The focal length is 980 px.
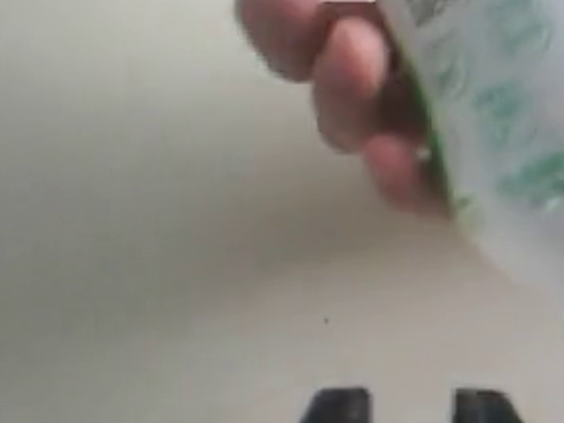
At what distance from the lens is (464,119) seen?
163 millimetres

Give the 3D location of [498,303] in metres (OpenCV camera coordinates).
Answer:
(0.072, 0.031, 0.325)

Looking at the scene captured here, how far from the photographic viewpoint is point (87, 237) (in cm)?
33.1

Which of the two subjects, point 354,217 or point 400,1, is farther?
point 354,217

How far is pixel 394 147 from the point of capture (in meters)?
0.191

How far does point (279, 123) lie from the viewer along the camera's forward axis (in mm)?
341

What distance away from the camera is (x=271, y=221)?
0.332 metres

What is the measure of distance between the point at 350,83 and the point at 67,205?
17.1cm

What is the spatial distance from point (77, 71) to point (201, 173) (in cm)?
5.4

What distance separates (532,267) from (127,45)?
0.216m

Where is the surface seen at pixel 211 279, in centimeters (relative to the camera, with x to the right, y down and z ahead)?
(-2.2, 2.2, 32.7)

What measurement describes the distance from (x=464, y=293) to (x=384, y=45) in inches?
6.30

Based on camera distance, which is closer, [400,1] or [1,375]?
[400,1]

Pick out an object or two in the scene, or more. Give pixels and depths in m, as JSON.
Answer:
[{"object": "bottle", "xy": [546, 65], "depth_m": 0.154}]

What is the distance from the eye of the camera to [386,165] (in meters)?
0.191

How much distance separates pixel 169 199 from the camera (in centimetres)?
33.4

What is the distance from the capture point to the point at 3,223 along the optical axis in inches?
13.04

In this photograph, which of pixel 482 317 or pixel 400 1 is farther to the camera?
pixel 482 317
